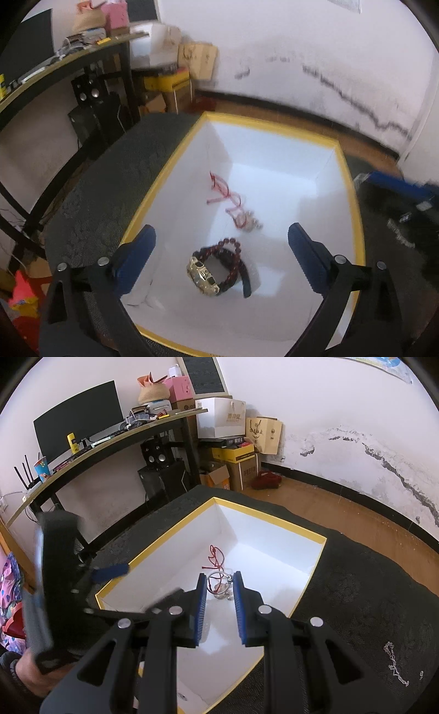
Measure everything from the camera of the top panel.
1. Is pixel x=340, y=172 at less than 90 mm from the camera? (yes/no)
No.
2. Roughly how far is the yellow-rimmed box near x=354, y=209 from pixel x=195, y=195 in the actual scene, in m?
0.251 m.
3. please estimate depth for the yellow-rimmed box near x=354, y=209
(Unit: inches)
6.3 in.
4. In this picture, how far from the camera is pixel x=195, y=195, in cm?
29.2 cm.
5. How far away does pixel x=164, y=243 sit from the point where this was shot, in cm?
22.0 cm.
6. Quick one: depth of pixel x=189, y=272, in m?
0.185 m.
